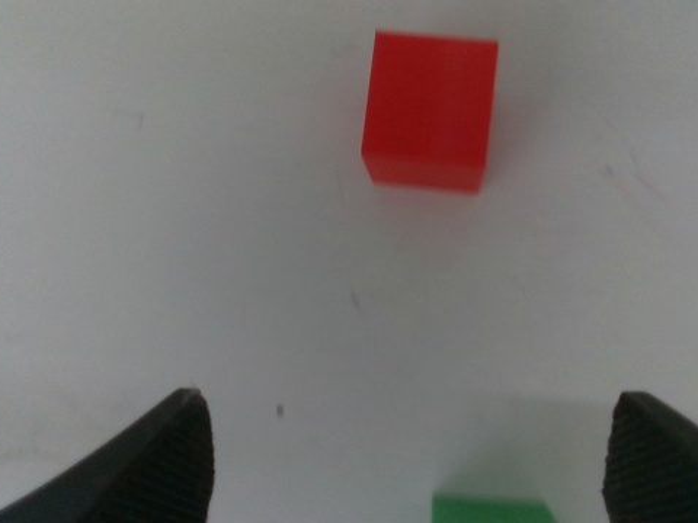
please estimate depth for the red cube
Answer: Looks like 253 mm.
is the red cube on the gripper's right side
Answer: yep
